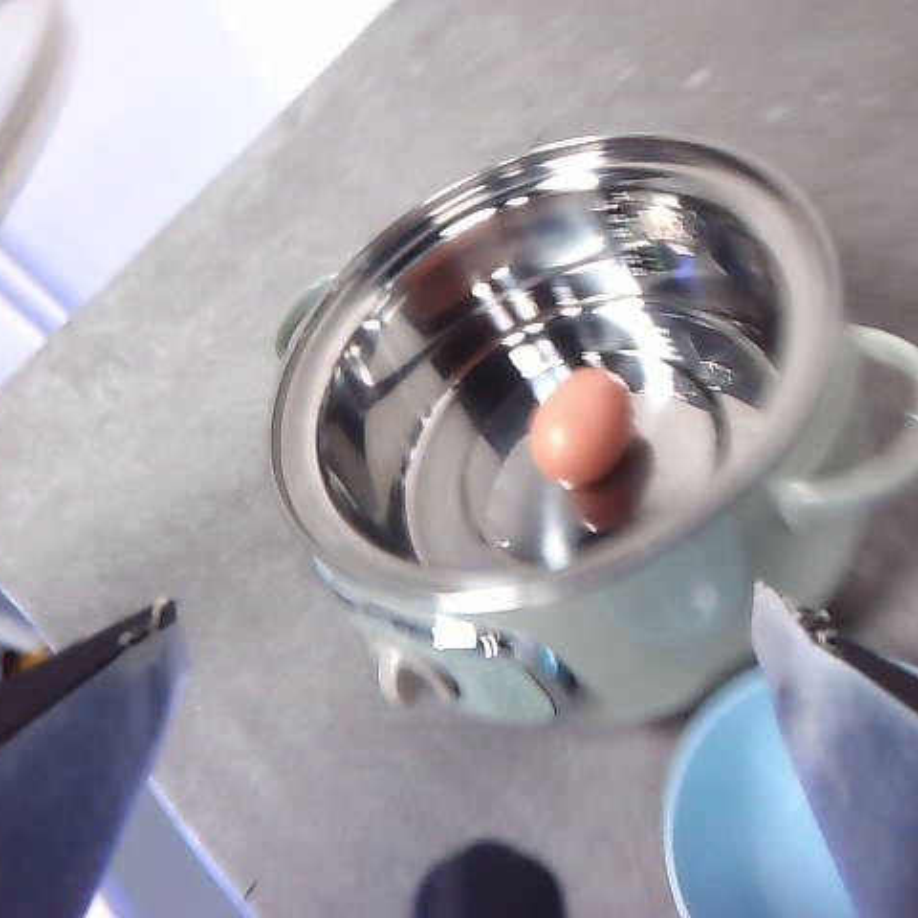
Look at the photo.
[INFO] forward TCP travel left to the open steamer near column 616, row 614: 131 mm
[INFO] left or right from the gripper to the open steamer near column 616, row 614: right
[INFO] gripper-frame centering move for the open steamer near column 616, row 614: 47 mm to the right and 80 mm down
